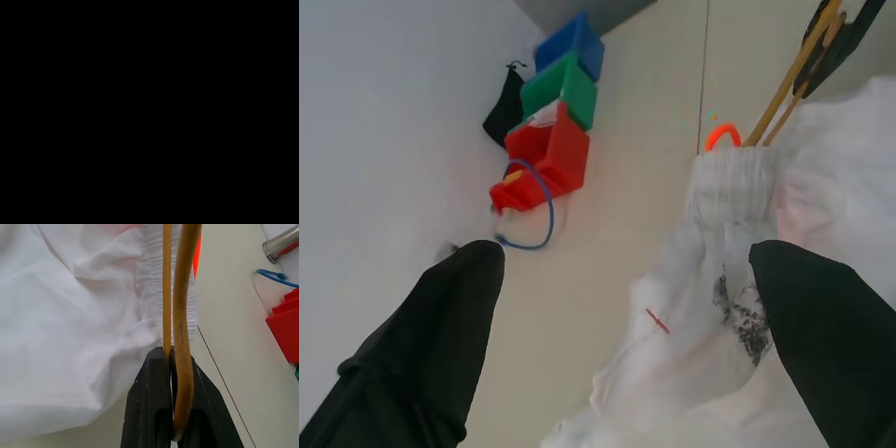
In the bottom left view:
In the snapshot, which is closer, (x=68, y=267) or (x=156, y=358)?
(x=156, y=358)

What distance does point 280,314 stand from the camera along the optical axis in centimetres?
33.8

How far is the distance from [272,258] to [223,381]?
390 millimetres

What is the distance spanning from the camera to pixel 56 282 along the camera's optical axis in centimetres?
13.3

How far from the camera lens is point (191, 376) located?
64 millimetres

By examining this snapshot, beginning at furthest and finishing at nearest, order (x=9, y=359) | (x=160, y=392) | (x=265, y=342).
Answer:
(x=265, y=342), (x=9, y=359), (x=160, y=392)

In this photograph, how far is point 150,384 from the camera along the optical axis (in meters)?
0.063

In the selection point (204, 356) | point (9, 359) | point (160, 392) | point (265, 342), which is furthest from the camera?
point (265, 342)

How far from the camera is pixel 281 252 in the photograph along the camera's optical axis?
432mm

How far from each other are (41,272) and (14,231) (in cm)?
3.1

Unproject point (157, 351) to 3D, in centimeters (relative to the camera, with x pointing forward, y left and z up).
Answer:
(8.3, -0.4, -0.7)

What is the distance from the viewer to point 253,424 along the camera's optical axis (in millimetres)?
246

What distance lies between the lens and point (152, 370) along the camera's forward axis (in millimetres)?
68

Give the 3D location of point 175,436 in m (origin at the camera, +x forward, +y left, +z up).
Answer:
(0.061, -0.009, -0.034)

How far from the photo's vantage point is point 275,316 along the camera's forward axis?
345 millimetres

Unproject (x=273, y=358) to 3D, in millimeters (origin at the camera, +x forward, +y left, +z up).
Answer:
(334, -230, -42)

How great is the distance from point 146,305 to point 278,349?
0.351 m

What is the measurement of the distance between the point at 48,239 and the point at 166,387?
14.2 centimetres

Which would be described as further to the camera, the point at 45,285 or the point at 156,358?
the point at 45,285

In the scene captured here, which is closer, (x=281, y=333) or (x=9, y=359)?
(x=9, y=359)

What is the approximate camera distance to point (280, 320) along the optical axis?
341mm

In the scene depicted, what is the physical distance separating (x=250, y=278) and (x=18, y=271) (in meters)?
0.391

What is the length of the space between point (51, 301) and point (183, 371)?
0.111m
